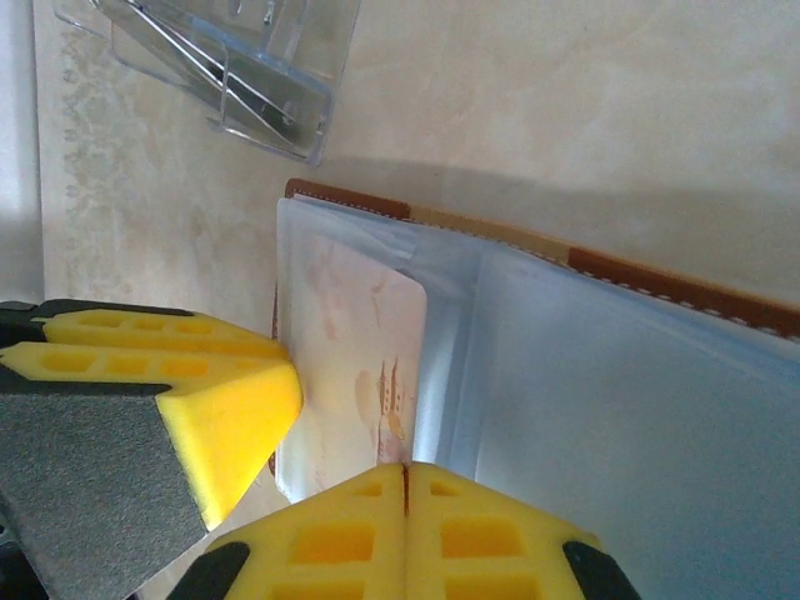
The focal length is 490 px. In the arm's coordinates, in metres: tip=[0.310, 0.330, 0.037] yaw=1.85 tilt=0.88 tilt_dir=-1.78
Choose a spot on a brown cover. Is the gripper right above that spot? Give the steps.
Brown cover: pixel (759, 313)
Spot straight below the gripper: (478, 458)
Offset right in the picture ~ 0.050 m
Offset up in the picture ~ 0.036 m
Picture right, in the arm's axes = (cos(yaw), sin(yaw)) = (cos(1.85), sin(1.85)) = (-0.276, 0.961)
Picture up, in the arm's axes = (-sin(yaw), cos(yaw)) = (-0.961, -0.276)
Move = offset right * picture right + offset up * picture up = 0.050 * (-0.276, 0.961) + 0.036 * (-0.961, -0.276) = (-0.048, 0.038) m
Goal = tip + move = (0.310, 0.330) + (-0.048, 0.038) = (0.262, 0.368) m
Length of the move = sqrt((-0.048)**2 + 0.038**2) = 0.061 m
Lined up (within 0.02 m)? 0.061 >= 0.02, so no
